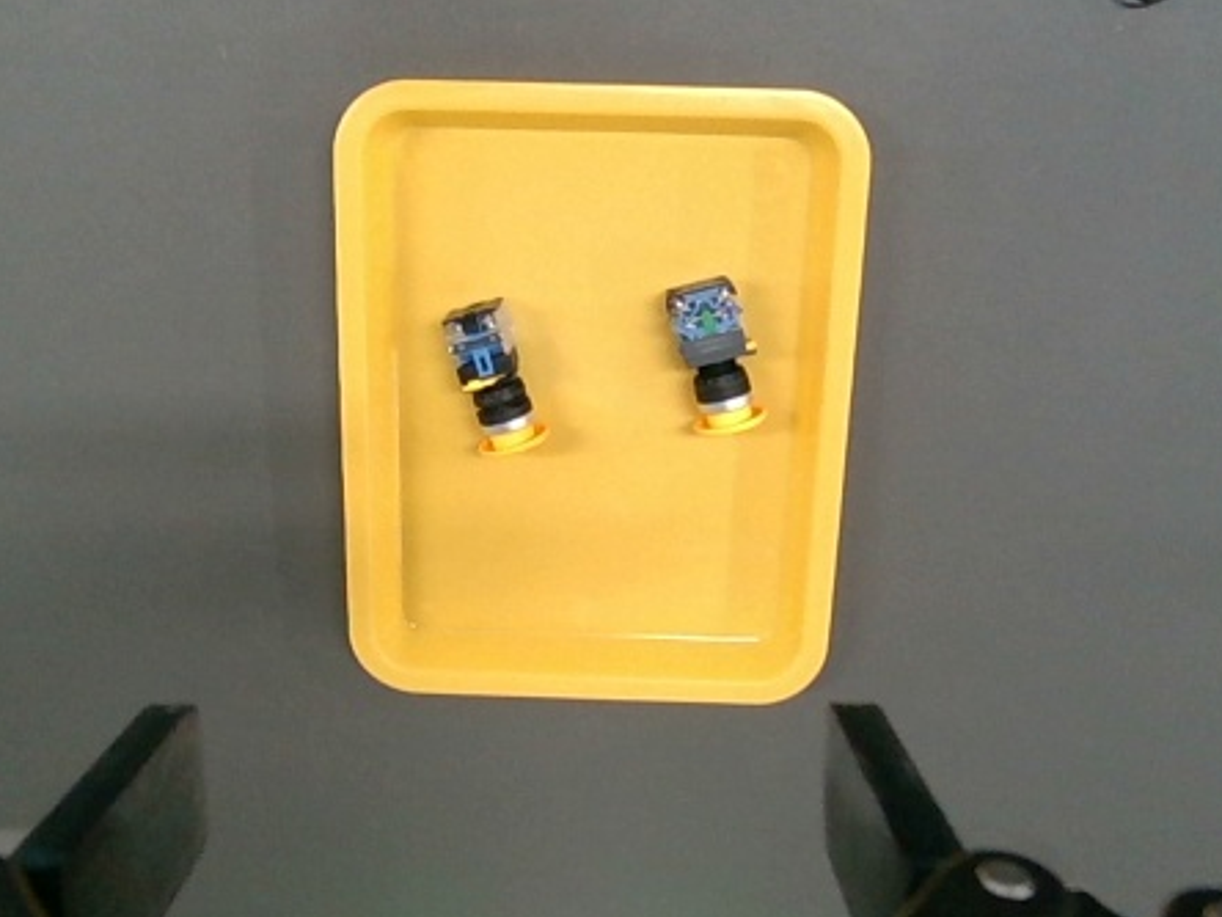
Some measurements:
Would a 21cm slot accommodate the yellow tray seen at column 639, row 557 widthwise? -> No.
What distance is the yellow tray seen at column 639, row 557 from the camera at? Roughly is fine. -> 61cm, roughly.
